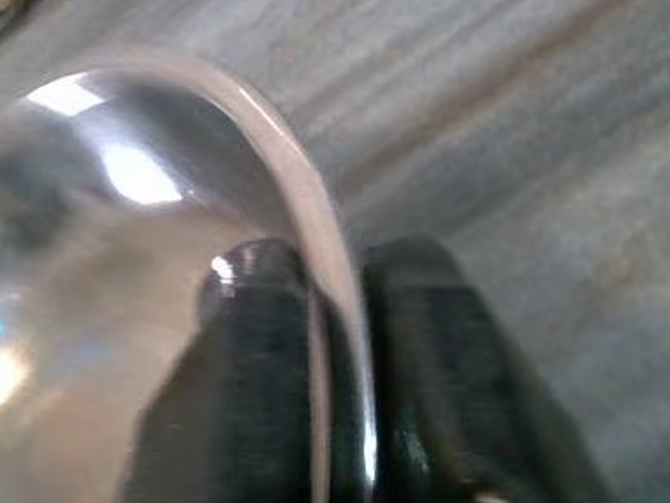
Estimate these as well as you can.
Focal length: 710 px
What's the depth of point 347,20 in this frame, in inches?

6.5 inches

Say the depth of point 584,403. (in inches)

3.7 inches

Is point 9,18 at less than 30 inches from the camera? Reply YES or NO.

YES

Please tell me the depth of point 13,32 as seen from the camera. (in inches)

12.1 inches

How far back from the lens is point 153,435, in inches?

2.6 inches

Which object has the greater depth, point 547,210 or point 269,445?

point 547,210

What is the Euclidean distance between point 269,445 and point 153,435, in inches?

0.5 inches

